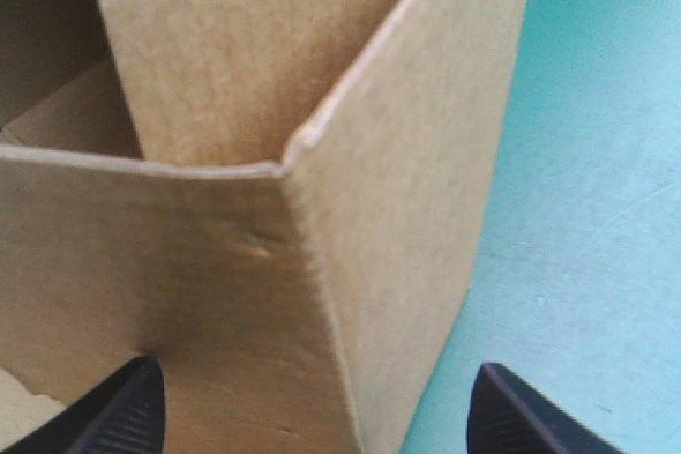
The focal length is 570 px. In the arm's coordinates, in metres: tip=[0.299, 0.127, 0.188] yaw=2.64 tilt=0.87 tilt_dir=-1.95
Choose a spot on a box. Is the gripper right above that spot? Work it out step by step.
Box: at (219, 277)
Going straight down, the gripper lands at: (316, 400)
Offset right in the image ≈ -0.010 m
Offset up in the image ≈ 0.007 m
Image right, in the arm's axes = (cos(yaw), sin(yaw)) = (cos(2.64), sin(2.64)) = (-0.877, 0.481)
Image up, in the arm's axes = (-sin(yaw), cos(yaw)) = (-0.481, -0.877)
Move = offset right · image right + offset up · image up = -0.010 · (-0.877, 0.481) + 0.007 · (-0.481, -0.877) = (0.005, -0.011) m
New position = tip + move = (0.299, 0.127) + (0.005, -0.011) = (0.304, 0.116) m
Distance to move = √(0.005² + (-0.011)²) = 0.012 m
Lined up (within 0.02 m)? 0.012 < 0.02, so yes
